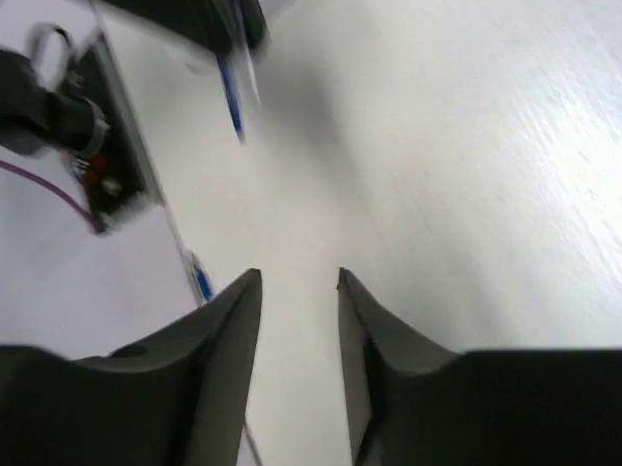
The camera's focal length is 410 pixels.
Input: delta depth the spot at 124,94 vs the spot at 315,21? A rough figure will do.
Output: About 12 centimetres further away.
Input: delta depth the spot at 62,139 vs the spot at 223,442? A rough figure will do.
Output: About 34 centimetres further away.
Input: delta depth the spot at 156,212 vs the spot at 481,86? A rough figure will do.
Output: About 16 centimetres further away.
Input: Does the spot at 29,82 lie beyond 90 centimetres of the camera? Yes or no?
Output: No.
